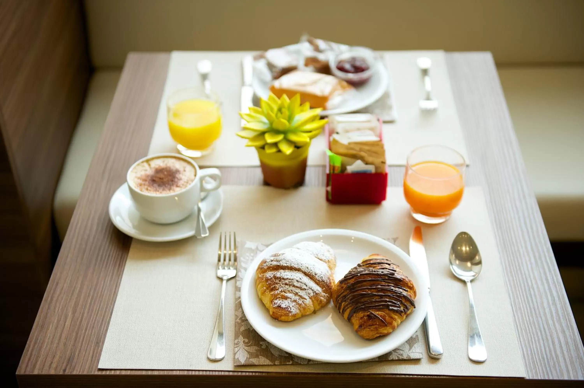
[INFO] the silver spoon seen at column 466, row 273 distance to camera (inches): 39.9
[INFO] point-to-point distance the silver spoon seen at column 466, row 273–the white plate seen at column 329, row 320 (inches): 6.9
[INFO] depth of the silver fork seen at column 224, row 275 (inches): 40.0
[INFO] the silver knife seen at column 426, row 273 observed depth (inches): 40.0
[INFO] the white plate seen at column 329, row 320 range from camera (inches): 37.4
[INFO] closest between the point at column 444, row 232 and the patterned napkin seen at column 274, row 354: patterned napkin seen at column 274, row 354
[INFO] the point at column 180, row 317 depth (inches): 38.4
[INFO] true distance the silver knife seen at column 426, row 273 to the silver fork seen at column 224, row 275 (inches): 8.9
